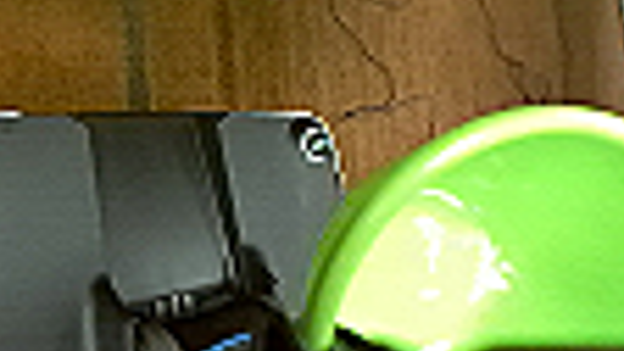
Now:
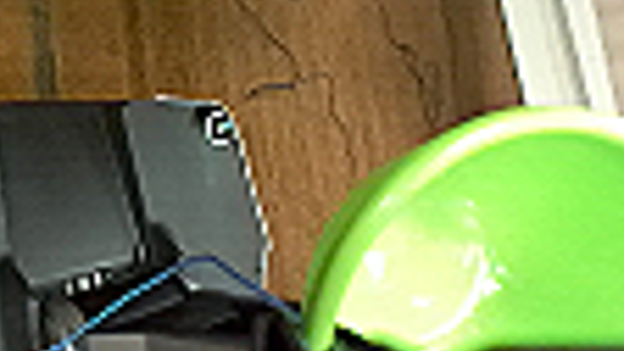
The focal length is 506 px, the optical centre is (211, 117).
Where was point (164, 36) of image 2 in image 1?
[257, 55]
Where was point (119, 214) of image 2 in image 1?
[211, 232]
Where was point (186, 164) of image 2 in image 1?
[281, 182]
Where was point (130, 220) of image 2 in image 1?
[222, 238]
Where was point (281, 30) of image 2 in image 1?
[377, 46]
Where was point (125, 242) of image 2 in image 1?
[217, 268]
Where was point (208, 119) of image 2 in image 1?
[303, 136]
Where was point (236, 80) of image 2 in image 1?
[330, 102]
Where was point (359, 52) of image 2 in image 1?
[461, 66]
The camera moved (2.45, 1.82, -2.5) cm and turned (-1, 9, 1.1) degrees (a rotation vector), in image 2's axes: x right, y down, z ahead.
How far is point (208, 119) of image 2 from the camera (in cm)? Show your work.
Match in image 1: (303, 136)
Lens distortion: small
Corrected for the turn = (303, 136) rotated by (1, -9, -1.1) degrees = (223, 126)
Shift in x = 223 - 208 = 15 px
Pixels from centre = 223 - 211 = 12 px
Depth = (focal length * move right - pixels from centre * move ahead) / shift = (506 * 2.45 - 12 * (-2.5)) / 15 = (1239.7 - (-30)) / 15 = 1269.7 / 15 = 84.6 cm
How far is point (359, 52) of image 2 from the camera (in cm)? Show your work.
Match in image 1: (461, 66)
Lens distortion: small
Corrected for the turn = (461, 66) rotated by (1, -9, -1.1) degrees = (368, 57)
Shift in x = 368 - 359 = 9 px, too small to triangulate
Depth by eye ~ 174.6 cm
